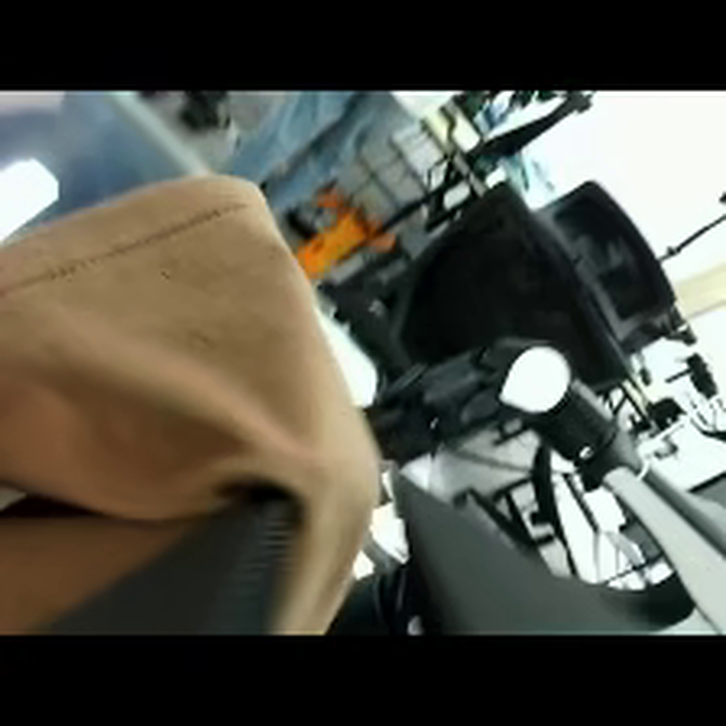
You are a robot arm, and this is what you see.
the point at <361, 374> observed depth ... 103.2cm
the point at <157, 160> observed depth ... 101.8cm
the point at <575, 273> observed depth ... 157.7cm
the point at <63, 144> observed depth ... 89.5cm
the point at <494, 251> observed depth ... 166.9cm
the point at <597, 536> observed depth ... 174.1cm
